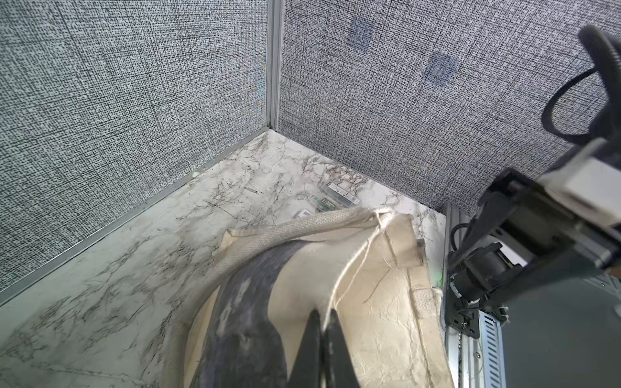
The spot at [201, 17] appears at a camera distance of 46.4 cm.
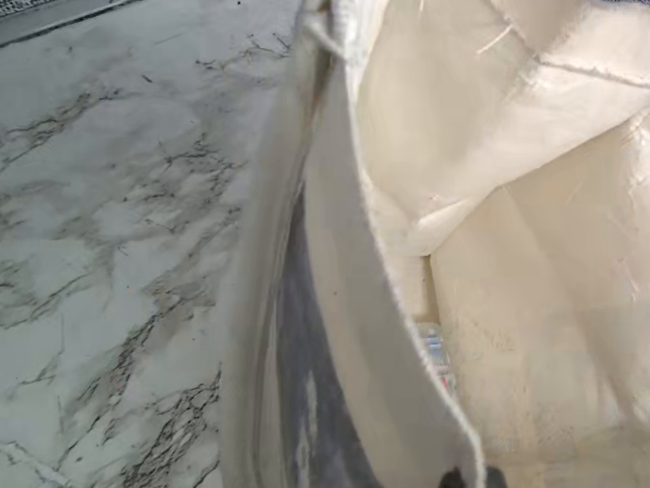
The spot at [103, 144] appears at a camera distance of 42.3 cm.
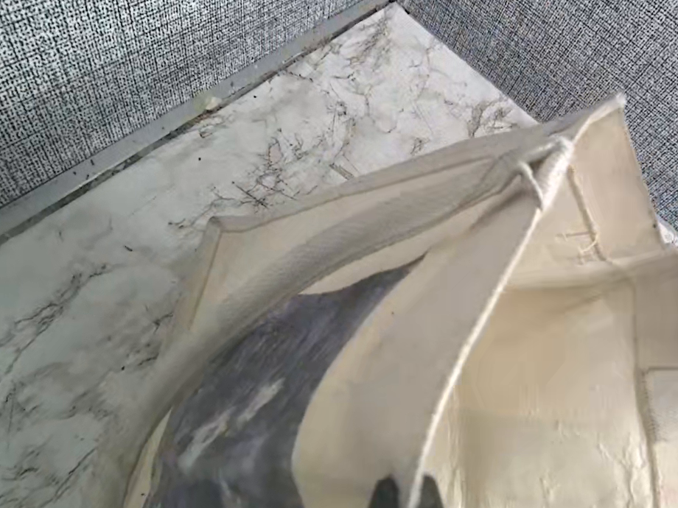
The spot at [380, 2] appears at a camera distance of 73.9 cm.
